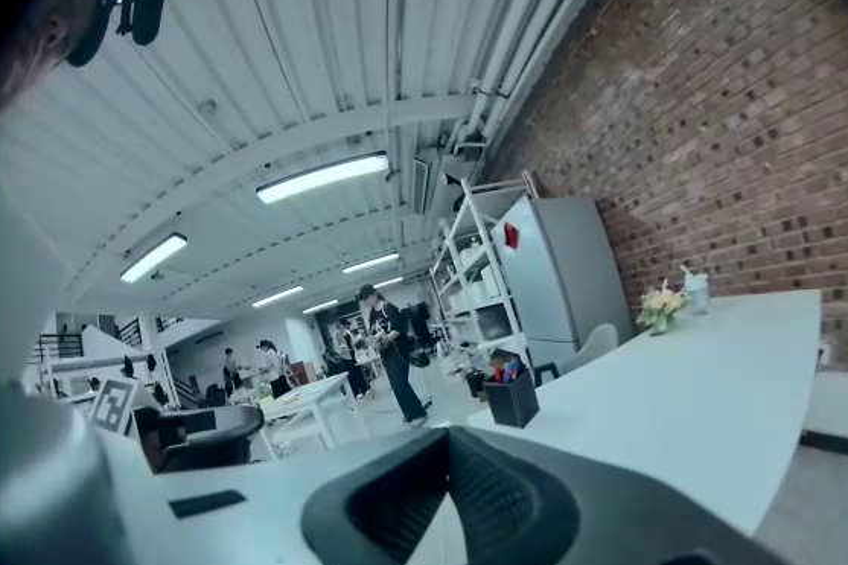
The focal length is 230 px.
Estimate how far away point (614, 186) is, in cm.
117.3
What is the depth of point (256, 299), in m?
4.004
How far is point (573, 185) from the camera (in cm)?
148.4
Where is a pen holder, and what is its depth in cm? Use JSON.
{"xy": [512, 401], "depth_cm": 49.5}
